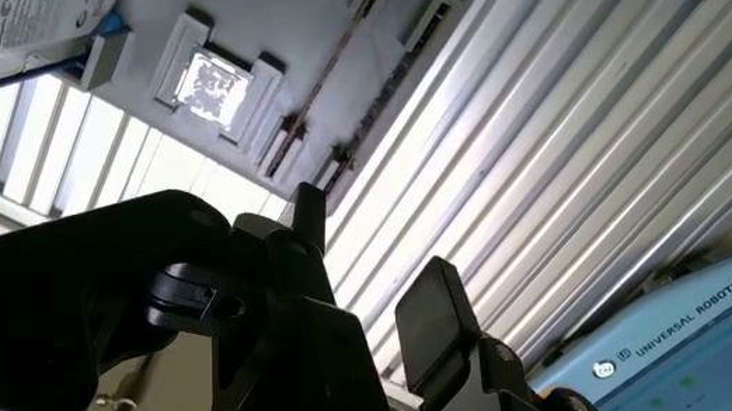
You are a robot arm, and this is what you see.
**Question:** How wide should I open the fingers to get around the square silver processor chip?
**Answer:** about 3.6 cm

